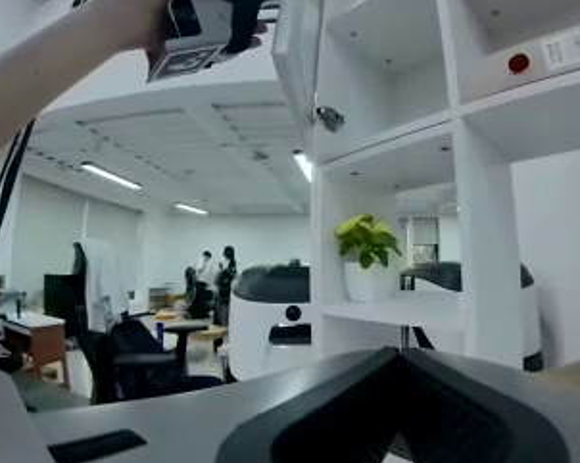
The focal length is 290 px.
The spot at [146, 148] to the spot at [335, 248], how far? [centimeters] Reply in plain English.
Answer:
The spot at [335, 248] lies at a distance from the spot at [146, 148] of about 414.3 centimeters.
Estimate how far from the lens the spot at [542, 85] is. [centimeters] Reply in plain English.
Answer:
The spot at [542, 85] lies at roughly 20.0 centimeters from the camera.
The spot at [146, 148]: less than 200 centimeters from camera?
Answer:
no
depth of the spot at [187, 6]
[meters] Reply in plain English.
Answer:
The spot at [187, 6] sits 0.201 meters from the camera.
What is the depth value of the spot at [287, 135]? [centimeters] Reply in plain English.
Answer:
The range from the camera to the spot at [287, 135] is 332.7 centimeters.
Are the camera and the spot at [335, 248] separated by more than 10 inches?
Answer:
yes
